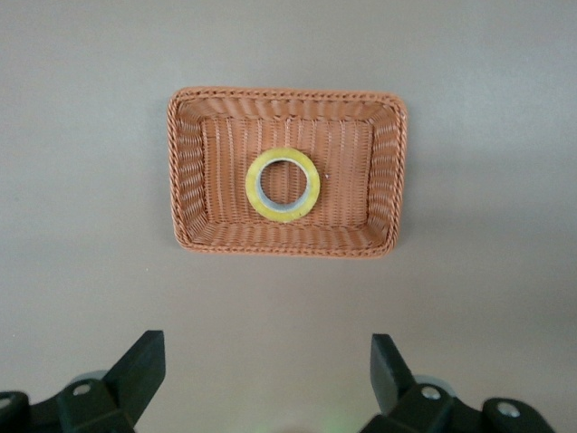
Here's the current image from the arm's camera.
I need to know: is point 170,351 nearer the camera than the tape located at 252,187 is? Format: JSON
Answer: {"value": false}
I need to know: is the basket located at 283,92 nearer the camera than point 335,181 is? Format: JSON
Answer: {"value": true}
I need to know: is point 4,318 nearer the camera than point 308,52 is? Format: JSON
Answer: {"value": false}
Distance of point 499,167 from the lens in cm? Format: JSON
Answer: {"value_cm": 57.0}
